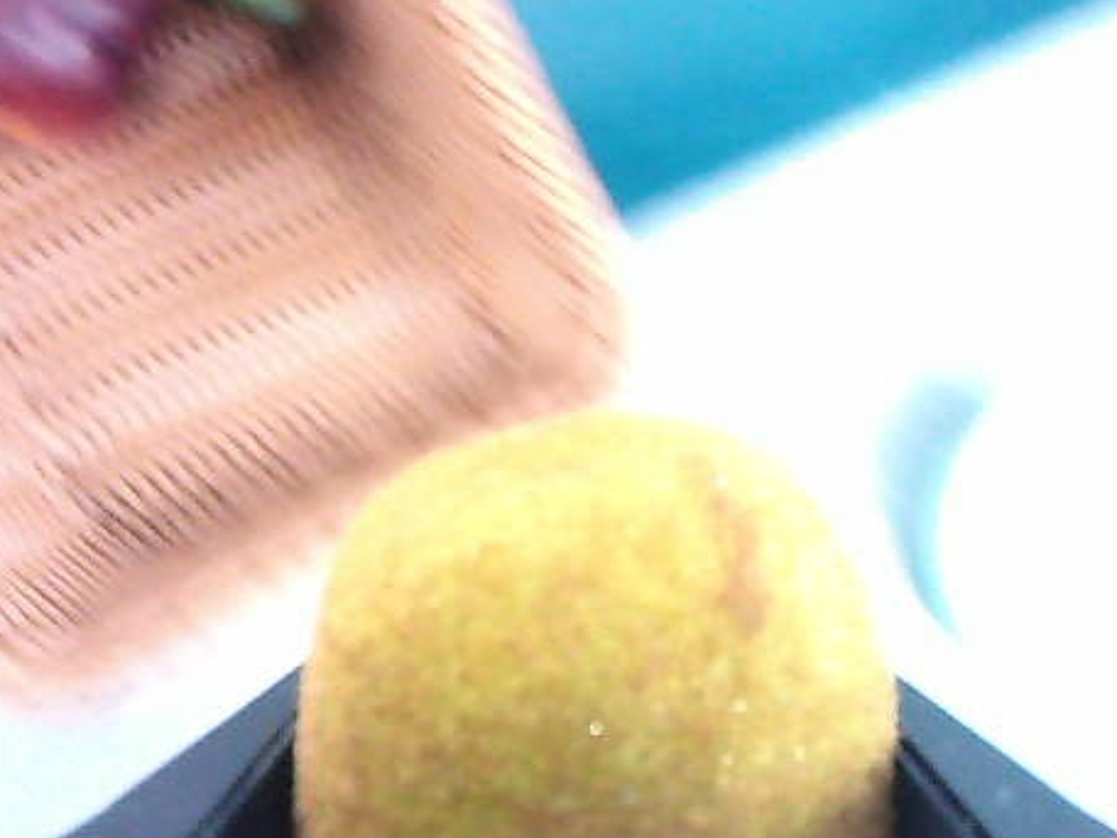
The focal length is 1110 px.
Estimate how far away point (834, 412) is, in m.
0.38
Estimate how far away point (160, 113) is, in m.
0.34
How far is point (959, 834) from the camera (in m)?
0.09
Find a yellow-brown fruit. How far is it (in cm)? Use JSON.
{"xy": [596, 709], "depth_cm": 8.0}
